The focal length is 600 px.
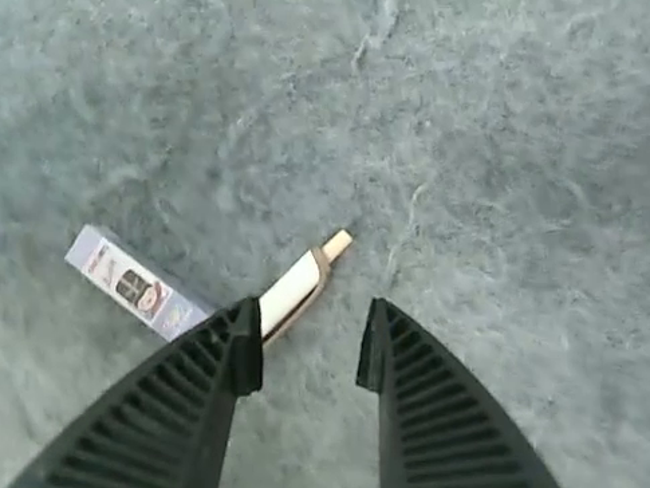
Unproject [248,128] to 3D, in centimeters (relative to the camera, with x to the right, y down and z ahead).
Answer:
(-3.0, -4.5, 23.4)

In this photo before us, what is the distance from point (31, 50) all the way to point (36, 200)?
0.07m

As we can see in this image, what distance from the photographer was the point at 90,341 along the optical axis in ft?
0.79

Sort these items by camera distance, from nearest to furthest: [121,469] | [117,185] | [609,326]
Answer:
[121,469]
[609,326]
[117,185]

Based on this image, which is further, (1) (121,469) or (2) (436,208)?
(2) (436,208)

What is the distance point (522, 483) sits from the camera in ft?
0.28

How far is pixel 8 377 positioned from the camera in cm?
24.6

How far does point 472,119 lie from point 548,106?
0.03m

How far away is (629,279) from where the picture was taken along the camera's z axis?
0.653 ft

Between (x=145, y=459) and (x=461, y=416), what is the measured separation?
0.05m

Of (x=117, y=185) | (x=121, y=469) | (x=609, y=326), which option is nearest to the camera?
(x=121, y=469)

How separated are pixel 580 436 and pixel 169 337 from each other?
142 mm

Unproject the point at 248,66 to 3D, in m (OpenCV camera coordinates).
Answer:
(-0.030, -0.071, 0.237)

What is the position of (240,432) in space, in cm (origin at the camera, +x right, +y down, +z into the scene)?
(-3.1, 6.9, 22.3)

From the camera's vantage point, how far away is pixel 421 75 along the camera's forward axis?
0.22m

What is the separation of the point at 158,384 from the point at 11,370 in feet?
0.57

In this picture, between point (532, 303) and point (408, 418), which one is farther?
point (532, 303)

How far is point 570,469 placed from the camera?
0.20 metres

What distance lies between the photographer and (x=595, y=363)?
19.9 cm

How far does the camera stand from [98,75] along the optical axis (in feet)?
0.82

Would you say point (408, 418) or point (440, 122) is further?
point (440, 122)

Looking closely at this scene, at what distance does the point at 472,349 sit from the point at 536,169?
0.07 meters

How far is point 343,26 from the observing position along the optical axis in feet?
0.76
